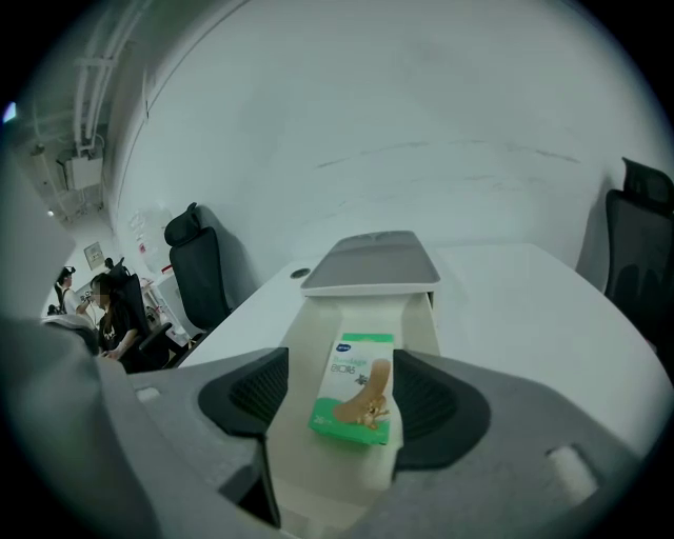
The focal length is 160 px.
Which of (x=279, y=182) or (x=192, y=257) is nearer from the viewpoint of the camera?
(x=279, y=182)

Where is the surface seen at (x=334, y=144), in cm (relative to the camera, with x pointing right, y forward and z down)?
(-1.0, 41.3, -38.1)

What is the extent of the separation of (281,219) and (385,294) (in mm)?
514

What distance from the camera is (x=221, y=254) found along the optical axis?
75.3cm

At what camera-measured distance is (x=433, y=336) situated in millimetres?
145

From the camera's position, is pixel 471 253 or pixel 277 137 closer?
pixel 471 253

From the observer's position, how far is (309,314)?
0.225 m

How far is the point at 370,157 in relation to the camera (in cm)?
40.7

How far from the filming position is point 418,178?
39.6 centimetres

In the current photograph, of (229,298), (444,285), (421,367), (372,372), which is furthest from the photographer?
(229,298)

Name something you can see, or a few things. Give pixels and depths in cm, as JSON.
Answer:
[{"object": "small package", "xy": [355, 386], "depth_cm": 14.3}]

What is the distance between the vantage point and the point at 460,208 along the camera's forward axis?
0.395m

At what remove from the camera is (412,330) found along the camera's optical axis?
19.6 centimetres

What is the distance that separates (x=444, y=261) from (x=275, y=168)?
61.7 centimetres

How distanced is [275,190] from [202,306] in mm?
762

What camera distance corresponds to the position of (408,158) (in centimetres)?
37.9

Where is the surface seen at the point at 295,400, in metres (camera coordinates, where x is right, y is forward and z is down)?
(-0.047, 0.143, 0.145)

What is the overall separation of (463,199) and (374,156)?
0.975 ft
